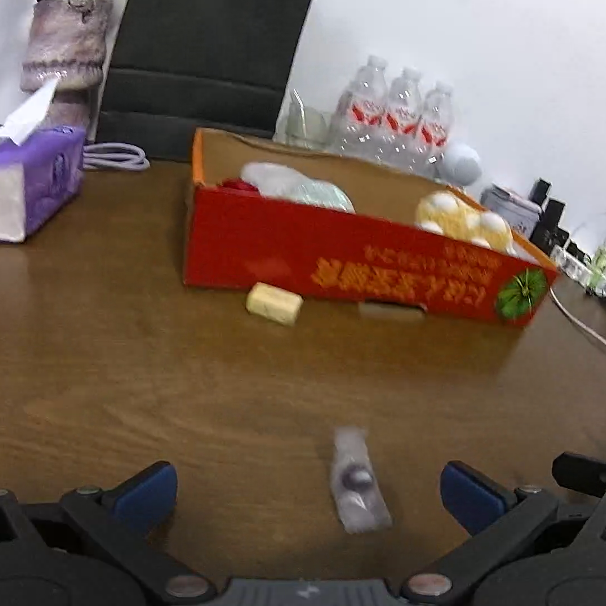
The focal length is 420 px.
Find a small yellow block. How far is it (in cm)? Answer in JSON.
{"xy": [279, 305], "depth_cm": 25.4}
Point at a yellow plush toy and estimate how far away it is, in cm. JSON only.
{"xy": [442, 212], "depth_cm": 36.4}
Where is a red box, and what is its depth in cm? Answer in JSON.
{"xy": [245, 240], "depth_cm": 24.7}
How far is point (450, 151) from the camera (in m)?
0.618
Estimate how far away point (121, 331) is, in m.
0.212
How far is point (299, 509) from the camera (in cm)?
16.1
